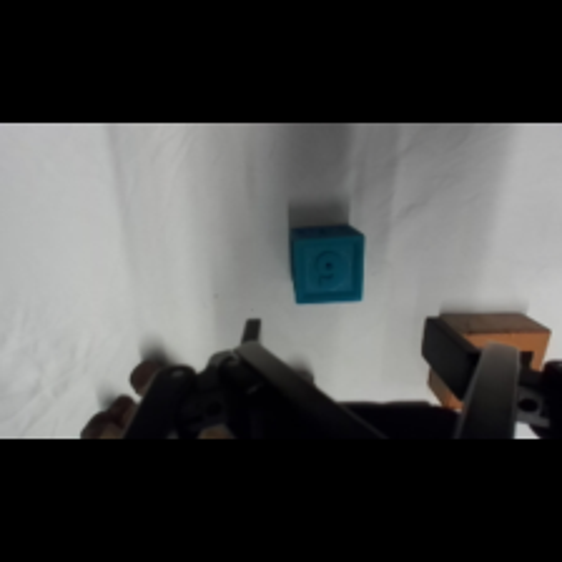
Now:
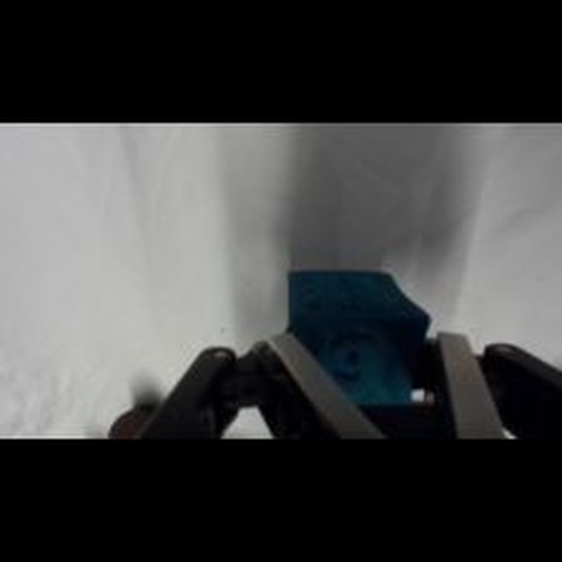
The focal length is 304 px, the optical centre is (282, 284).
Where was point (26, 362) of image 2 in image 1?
[49, 333]
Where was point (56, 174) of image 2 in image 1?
[89, 180]
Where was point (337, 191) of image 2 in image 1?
[296, 194]
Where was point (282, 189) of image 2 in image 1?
[258, 192]
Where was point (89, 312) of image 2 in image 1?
[108, 287]
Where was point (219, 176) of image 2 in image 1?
[214, 183]
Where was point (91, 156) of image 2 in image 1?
[118, 168]
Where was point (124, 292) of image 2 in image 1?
[138, 270]
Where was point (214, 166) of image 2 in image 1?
[210, 176]
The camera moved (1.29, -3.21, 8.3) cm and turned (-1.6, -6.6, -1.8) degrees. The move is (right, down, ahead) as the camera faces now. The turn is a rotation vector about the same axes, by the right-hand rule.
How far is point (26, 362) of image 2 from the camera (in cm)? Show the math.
Match in image 1: (49, 333)
Lens distortion: small
With the camera's turn undone = (49, 333) rotated by (1.6, 6.6, 1.8) degrees = (100, 315)
Disparity in x = 100 - 26 = 74 px
Pixels from centre = 100 - 282 = -182 px
Depth = (focal length * move right - pixels from centre * move ahead) / disparity = (304 * 1.29 - (-182) * 8.3) / 74 = (392.16 - (-1510.6)) / 74 = 1902.76 / 74 = 25.7 cm
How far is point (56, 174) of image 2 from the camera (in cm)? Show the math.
Match in image 1: (89, 180)
Lens distortion: small
With the camera's turn undone = (89, 180) rotated by (1.6, 6.6, 1.8) degrees = (137, 172)
Disparity in x = 137 - 56 = 81 px
Pixels from centre = 137 - 282 = -145 px
Depth = (focal length * move right - pixels from centre * move ahead) / disparity = (304 * 1.29 - (-145) * 8.3) / 81 = (392.16 - (-1203.5)) / 81 = 1595.66 / 81 = 19.7 cm
